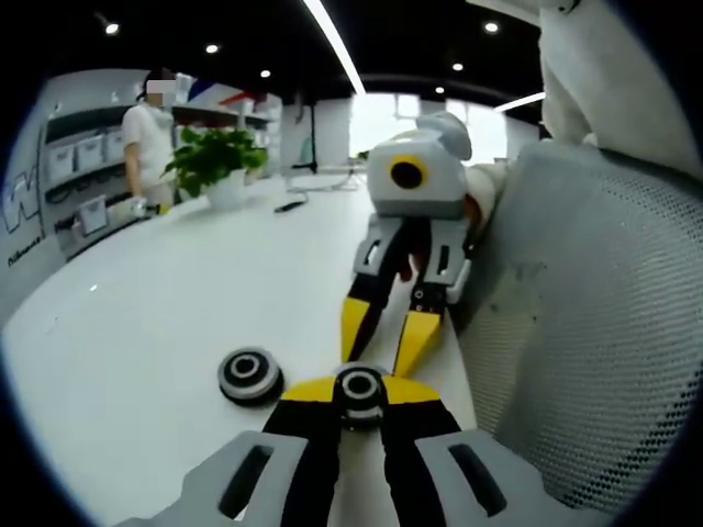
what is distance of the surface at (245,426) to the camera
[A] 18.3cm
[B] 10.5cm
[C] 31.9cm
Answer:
[B]
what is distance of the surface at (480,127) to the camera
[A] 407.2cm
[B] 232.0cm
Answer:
[A]
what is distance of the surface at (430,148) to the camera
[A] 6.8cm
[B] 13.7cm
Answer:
[B]
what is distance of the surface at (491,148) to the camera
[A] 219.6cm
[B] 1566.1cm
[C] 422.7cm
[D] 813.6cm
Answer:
[C]
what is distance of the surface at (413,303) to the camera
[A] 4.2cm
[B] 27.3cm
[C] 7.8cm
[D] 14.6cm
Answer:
[D]
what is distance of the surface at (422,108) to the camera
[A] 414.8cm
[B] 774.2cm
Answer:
[A]
